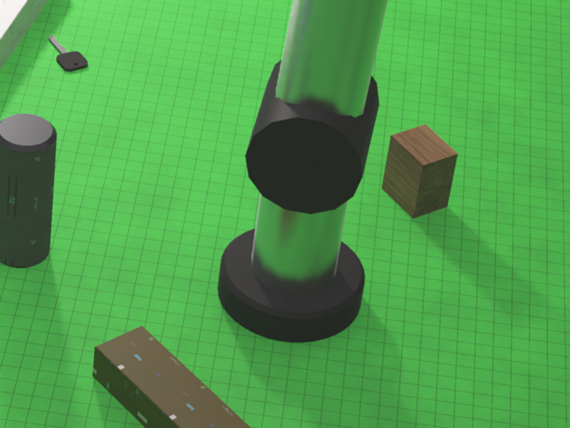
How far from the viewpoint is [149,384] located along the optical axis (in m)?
1.863

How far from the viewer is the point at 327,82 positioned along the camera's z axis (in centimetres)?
183.0

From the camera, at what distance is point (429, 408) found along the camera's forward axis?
1.928 metres

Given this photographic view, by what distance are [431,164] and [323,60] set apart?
0.991 feet

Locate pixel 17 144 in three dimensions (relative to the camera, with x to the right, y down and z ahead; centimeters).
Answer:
(-22.3, -5.8, 192.7)

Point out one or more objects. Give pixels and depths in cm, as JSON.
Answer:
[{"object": "block", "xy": [419, 170], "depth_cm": 209.4}, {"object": "can", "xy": [26, 189], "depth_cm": 195.1}]

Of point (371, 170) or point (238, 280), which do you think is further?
point (371, 170)

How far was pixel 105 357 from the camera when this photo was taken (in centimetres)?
188.4

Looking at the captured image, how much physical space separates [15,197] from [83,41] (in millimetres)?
369

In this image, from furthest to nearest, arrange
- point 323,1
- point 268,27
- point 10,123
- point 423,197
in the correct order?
point 268,27 > point 423,197 > point 10,123 > point 323,1

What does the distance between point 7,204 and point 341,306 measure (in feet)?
0.974

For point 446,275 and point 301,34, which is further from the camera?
point 446,275

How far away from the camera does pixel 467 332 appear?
2009 mm

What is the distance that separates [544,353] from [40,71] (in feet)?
1.907

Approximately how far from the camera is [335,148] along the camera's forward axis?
1.848m

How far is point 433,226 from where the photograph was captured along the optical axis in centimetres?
212.0

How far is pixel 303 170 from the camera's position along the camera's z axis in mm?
1867

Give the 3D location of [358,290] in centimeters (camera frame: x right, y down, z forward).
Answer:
(6.3, 6.6, 198.5)
